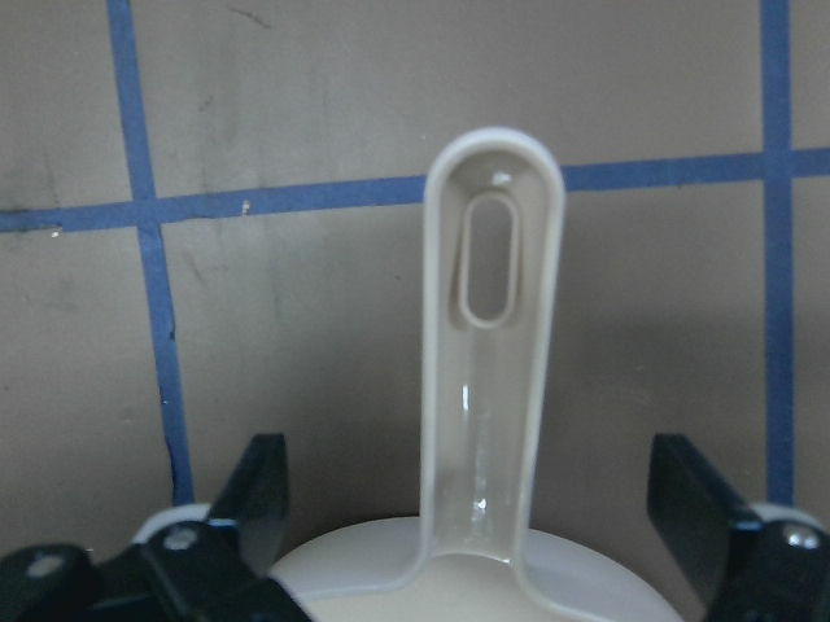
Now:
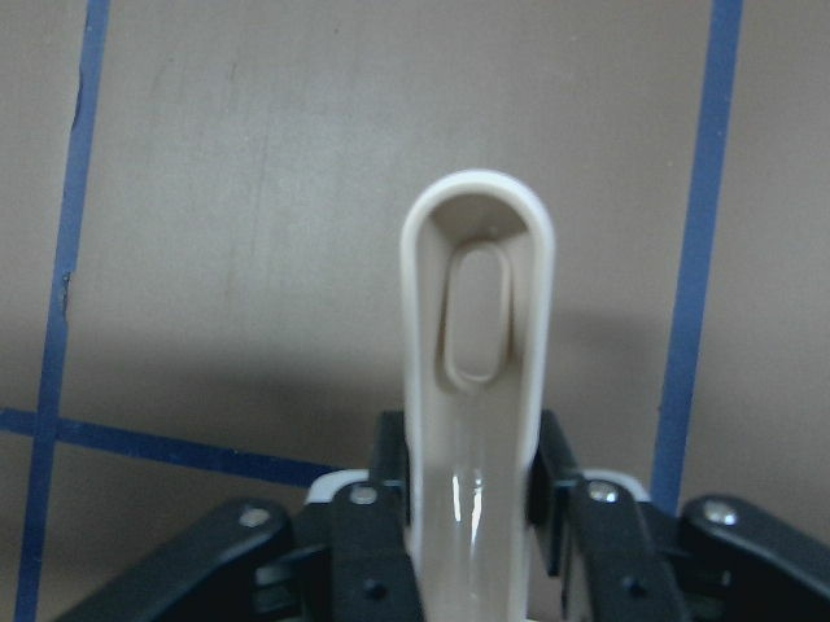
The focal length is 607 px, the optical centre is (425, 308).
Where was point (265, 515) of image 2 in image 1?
on the gripper
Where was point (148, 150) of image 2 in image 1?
hidden
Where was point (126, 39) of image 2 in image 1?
[204, 406]
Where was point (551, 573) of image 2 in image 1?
on the gripper
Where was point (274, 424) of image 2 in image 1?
out of view
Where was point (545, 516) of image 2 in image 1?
on the gripper
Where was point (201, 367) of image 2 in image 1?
out of view
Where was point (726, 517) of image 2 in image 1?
on the gripper
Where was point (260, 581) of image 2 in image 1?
on the gripper
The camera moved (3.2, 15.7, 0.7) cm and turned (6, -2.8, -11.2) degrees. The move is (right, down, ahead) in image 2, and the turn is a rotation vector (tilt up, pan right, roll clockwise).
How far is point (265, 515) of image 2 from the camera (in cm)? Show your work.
In image 1: it moves with the camera, so can't triangulate
Depth by eye ≈ 10.4 cm
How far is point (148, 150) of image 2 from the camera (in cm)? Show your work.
In image 1: hidden, so can't triangulate
Depth by eye ≈ 24.0 cm
